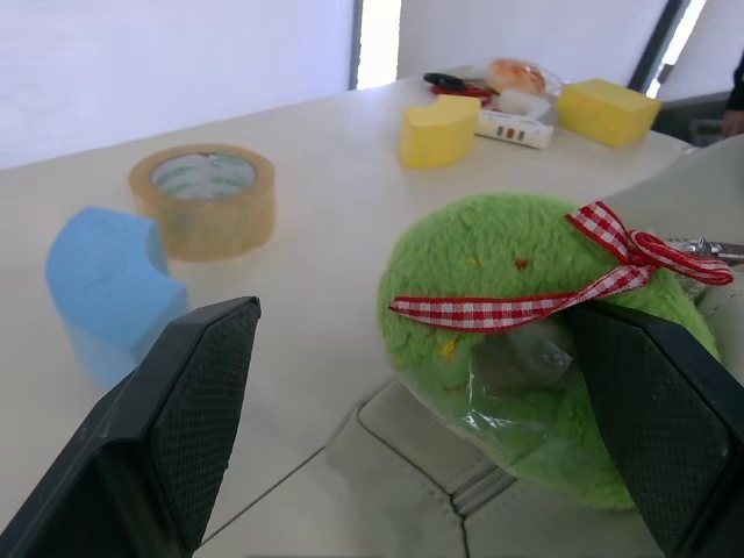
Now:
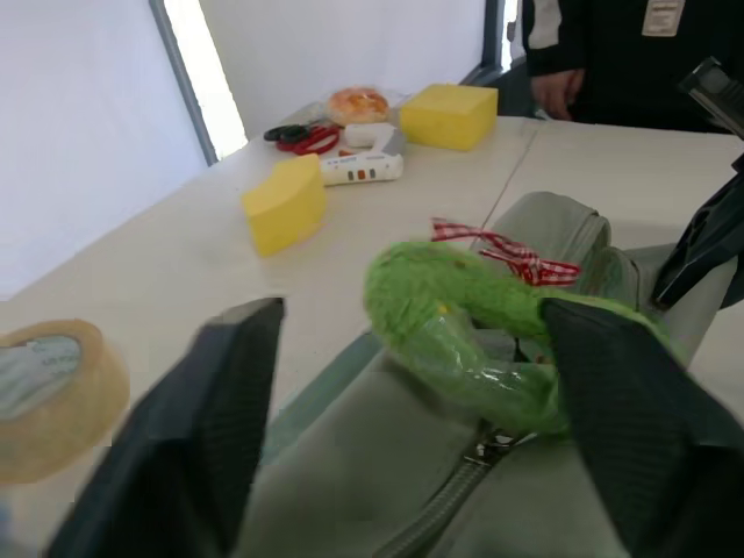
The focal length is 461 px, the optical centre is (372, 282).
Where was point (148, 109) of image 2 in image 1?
[320, 23]
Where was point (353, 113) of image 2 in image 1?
[512, 82]
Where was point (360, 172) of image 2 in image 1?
[510, 131]
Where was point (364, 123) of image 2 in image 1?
[521, 92]
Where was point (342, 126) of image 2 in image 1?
[496, 91]
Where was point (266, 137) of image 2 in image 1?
[426, 78]
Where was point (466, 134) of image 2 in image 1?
[619, 132]
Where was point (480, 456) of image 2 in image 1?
moved
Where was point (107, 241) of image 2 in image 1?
[267, 114]
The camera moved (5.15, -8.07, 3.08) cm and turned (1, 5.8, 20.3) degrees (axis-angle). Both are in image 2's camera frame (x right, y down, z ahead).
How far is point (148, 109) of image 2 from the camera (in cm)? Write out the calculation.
Match in image 1: (320, 23)
Lens distortion: small
Corrected for the turn = (320, 23) rotated by (-1, -5.8, -20.3) degrees = (186, 69)
Shift in y = 69 − 109 = -40 px
Pixels from centre = 69 − 282 = -213 px
Depth = (focal length × move down − pixels from centre × move ahead) / shift = (461 × (-8.07) − (-213) × 3.08) / (-40) = (-3720.27 − (-656.04)) / (-40) = -3064.23 / (-40) = 76.6 cm
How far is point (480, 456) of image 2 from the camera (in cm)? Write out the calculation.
Match in image 1: it moved, so can't triangulate
Depth by eye ≈ 11.5 cm
